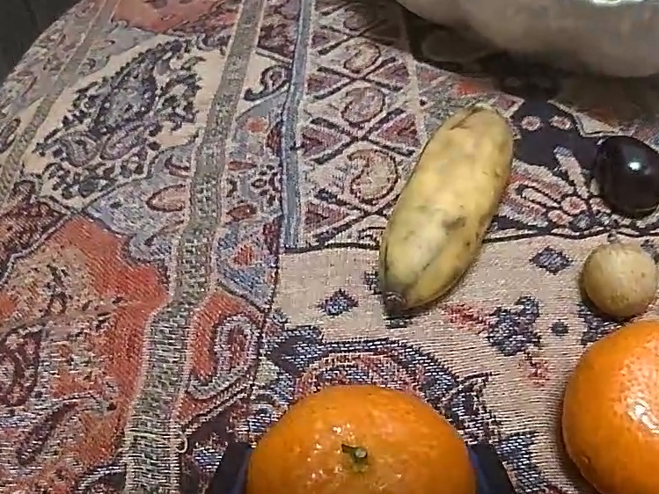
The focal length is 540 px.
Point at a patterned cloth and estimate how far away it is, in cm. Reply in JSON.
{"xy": [59, 294], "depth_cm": 16.8}
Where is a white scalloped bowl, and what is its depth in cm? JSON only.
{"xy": [622, 31], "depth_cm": 16.4}
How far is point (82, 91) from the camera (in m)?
0.24
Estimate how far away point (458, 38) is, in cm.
24.3
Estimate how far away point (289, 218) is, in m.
0.18
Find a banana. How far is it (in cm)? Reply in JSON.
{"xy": [448, 207], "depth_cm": 15.1}
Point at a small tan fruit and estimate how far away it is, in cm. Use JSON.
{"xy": [619, 279], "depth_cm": 14.2}
